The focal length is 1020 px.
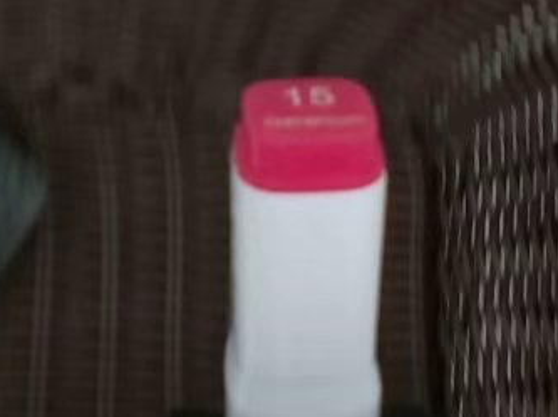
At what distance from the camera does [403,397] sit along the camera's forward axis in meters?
0.35

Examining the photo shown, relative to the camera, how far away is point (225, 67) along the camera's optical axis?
0.33 metres

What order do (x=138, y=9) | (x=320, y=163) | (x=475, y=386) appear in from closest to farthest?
(x=320, y=163) < (x=138, y=9) < (x=475, y=386)

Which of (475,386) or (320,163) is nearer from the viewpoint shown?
(320,163)

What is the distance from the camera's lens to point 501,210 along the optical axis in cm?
33.8

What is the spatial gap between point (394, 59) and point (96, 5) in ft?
0.33

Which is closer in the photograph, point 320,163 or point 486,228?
point 320,163

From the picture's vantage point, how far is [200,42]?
0.31 meters

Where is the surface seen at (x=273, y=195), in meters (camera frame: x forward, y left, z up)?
(0.086, 0.000, 0.001)

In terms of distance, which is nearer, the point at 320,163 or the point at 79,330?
the point at 320,163

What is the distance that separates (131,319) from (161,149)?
0.06 m

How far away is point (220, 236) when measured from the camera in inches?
13.25

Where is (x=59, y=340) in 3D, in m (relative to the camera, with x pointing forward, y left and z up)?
(0.316, 0.068, -0.041)

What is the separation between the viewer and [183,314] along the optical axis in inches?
12.95

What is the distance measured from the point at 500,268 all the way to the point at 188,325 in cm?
10.4

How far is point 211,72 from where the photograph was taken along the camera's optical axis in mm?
328

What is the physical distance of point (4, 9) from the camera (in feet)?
0.91

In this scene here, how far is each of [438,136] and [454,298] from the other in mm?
57

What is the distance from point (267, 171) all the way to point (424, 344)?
0.28 m

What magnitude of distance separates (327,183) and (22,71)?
0.816ft

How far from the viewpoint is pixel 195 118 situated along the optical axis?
13.34 inches

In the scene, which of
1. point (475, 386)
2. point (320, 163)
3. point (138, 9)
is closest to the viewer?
point (320, 163)

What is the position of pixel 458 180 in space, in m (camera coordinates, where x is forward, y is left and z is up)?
(0.357, -0.063, 0.010)
